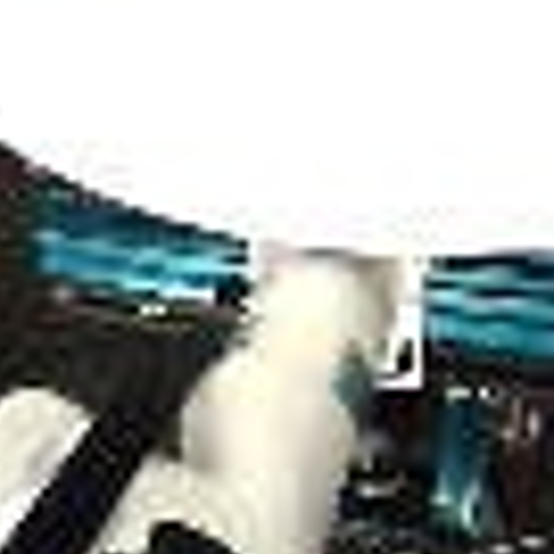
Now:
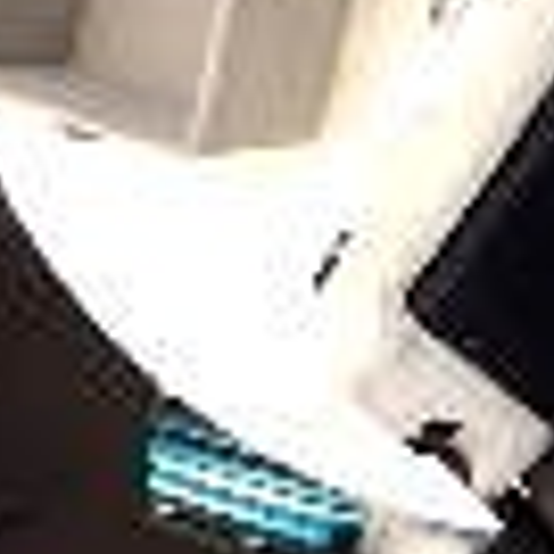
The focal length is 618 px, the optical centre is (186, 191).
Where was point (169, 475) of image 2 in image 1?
[58, 250]
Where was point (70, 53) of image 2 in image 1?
out of view
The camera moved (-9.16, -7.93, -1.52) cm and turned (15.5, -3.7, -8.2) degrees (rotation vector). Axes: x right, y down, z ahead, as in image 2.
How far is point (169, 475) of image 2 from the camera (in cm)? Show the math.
Same point in image 1: (58, 250)
Lens distortion: too large to triangulate
Depth: about 59.0 cm
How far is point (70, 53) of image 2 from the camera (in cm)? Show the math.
Same point in image 1: out of view, so can't triangulate
Depth: about 50.5 cm
